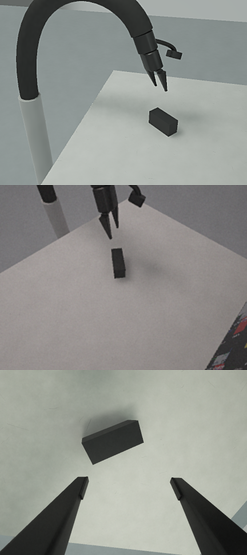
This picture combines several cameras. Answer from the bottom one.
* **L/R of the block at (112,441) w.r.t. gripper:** Left
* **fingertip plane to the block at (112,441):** 10.3cm
